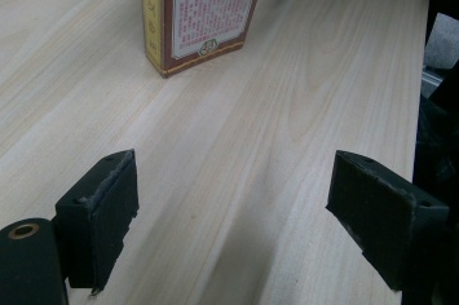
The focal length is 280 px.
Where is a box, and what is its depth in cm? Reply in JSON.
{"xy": [194, 23], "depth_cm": 14.7}
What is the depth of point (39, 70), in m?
0.15
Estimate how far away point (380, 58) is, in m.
0.20
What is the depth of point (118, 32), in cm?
17.5
